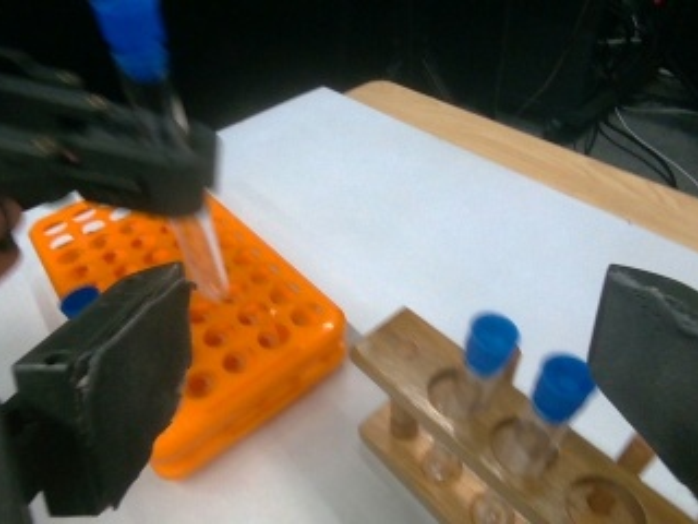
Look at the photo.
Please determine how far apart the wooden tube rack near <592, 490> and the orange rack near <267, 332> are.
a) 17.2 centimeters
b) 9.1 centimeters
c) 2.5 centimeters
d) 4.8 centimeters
a

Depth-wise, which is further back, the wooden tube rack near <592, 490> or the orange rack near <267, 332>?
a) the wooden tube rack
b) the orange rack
b

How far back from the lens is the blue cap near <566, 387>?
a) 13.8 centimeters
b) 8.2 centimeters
a

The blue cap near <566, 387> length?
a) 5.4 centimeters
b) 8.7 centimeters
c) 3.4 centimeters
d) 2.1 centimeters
d

